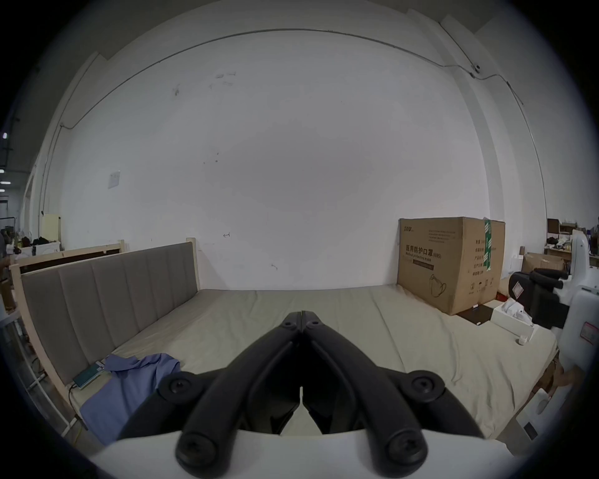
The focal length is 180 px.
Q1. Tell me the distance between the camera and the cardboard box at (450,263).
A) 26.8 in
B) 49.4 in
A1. A

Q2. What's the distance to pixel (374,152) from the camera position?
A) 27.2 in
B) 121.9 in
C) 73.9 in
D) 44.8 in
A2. D

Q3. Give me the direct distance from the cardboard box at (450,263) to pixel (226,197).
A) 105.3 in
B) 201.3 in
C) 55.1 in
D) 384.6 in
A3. C

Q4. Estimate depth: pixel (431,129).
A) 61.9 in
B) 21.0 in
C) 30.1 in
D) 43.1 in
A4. D

